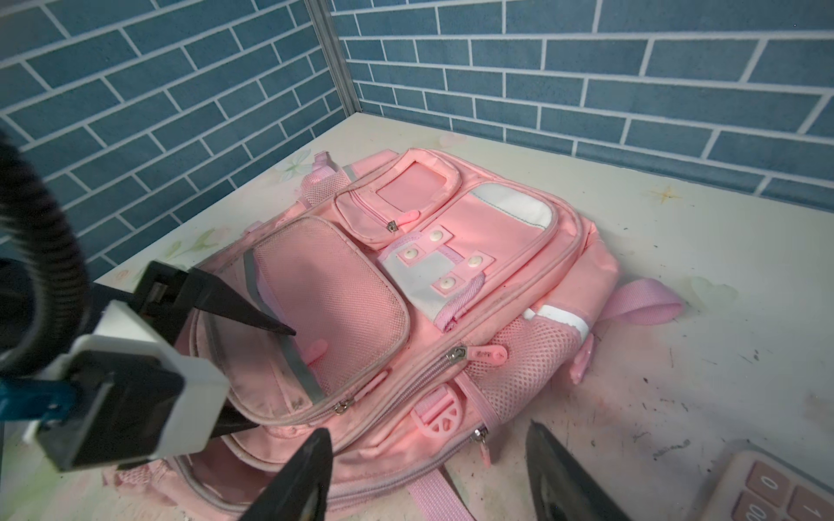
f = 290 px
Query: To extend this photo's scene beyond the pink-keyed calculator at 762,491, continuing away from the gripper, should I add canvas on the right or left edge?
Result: right
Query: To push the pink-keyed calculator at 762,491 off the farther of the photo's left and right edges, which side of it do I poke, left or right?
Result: right
